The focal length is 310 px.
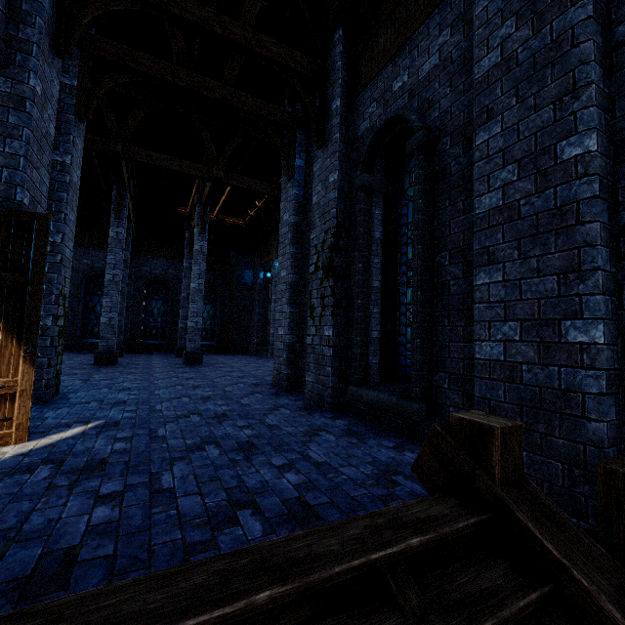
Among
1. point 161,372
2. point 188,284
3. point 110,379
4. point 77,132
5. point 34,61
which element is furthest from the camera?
point 188,284

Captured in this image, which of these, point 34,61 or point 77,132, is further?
point 77,132

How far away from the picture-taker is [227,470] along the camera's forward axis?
3039 millimetres

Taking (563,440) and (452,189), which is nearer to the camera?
(563,440)

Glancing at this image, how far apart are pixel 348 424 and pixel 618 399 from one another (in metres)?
3.20

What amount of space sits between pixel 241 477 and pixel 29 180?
4512 mm

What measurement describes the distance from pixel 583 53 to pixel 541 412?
293cm

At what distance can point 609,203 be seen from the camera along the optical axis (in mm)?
2479

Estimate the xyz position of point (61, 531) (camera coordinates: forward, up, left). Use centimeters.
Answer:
(203, -143, 163)

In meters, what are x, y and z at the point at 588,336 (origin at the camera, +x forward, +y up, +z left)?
(2.35, -0.18, -2.08)

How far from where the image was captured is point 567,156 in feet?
8.38

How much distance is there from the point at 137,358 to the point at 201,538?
1455 cm

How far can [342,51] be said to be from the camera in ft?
20.2

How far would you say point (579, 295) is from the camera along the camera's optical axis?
242cm

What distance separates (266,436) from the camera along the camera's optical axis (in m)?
4.11

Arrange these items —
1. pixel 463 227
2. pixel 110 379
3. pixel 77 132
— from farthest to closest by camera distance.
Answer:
1. pixel 110 379
2. pixel 77 132
3. pixel 463 227

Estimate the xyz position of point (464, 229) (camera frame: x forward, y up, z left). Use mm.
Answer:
(3697, 988, -1797)

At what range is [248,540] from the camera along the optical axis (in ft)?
6.61

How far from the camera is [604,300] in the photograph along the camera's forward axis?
2.34 metres

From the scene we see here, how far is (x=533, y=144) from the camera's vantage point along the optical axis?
9.17 feet

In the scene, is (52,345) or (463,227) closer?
(463,227)

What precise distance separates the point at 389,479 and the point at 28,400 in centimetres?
405

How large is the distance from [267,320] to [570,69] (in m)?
18.4
